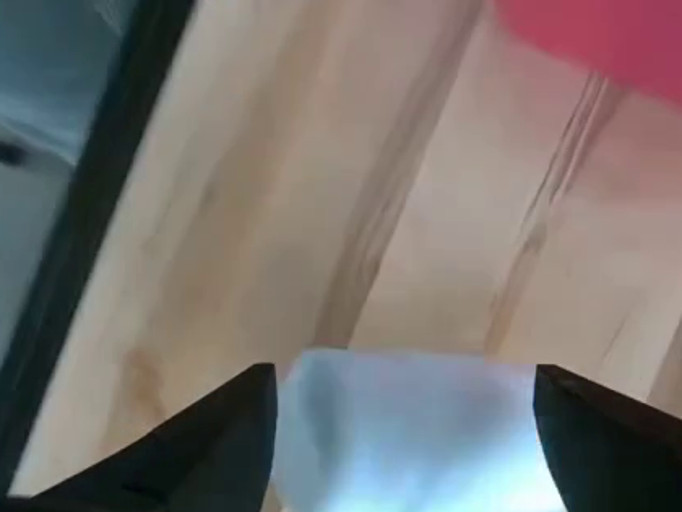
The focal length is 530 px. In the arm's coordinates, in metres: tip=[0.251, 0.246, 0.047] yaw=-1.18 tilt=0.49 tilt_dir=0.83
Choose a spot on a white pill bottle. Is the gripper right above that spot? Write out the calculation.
White pill bottle: at (403, 442)
Where the gripper would land: (431, 371)
Offset right in the picture ≈ -0.006 m
Offset up in the picture ≈ -0.016 m
Picture right, in the arm's axes = (cos(yaw), sin(yaw)) = (cos(-1.18), sin(-1.18)) = (0.381, -0.925)
Picture up, in the arm's axes = (-sin(yaw), cos(yaw)) = (0.925, 0.381)
Move = offset right × picture right + offset up × picture up = -0.006 × (0.381, -0.925) + (-0.016) × (0.925, 0.381) = (-0.017, -0.001) m
New position = tip + move = (0.251, 0.246) + (-0.017, -0.001) = (0.234, 0.245) m
Length of the move = √((-0.017)² + (-0.001)²) = 0.017 m
Lined up (within 0.02 m)? 0.017 < 0.02, so yes
